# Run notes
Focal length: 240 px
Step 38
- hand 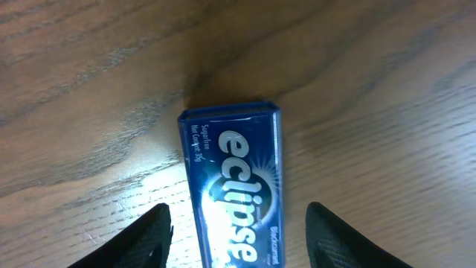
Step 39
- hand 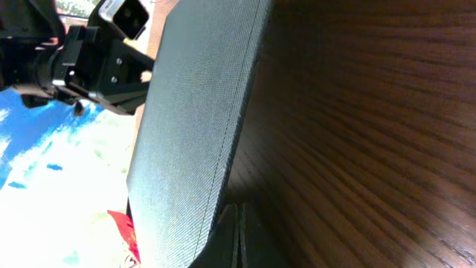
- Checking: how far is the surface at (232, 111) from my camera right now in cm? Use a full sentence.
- In camera coordinates, the surface at (232, 111) has a depth of 9.2 centimetres.
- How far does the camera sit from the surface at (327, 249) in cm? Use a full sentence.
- The image puts the surface at (327, 249) at a depth of 12.8 centimetres.
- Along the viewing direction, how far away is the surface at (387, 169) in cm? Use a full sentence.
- The surface at (387, 169) sits 10.5 centimetres from the camera.
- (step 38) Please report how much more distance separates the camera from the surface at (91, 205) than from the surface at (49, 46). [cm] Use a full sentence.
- Taking the surface at (49, 46) as the reference, the surface at (91, 205) is farther away by 2.3 centimetres.
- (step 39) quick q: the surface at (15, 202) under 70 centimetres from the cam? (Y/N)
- N.
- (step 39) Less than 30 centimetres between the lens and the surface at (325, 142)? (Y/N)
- Y.
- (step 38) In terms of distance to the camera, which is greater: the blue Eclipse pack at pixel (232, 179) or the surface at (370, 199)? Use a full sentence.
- Of the blue Eclipse pack at pixel (232, 179) and the surface at (370, 199), the one sitting further away is the surface at (370, 199).
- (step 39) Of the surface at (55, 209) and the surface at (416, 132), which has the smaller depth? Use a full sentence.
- Of the surface at (416, 132) and the surface at (55, 209), the one nearer the lens is the surface at (416, 132).
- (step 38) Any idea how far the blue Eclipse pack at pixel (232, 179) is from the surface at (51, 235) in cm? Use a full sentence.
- The distance of the blue Eclipse pack at pixel (232, 179) from the surface at (51, 235) is about 10.4 centimetres.
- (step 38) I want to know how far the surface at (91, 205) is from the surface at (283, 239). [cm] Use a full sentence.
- The distance separating the surface at (91, 205) and the surface at (283, 239) is roughly 9.5 centimetres.
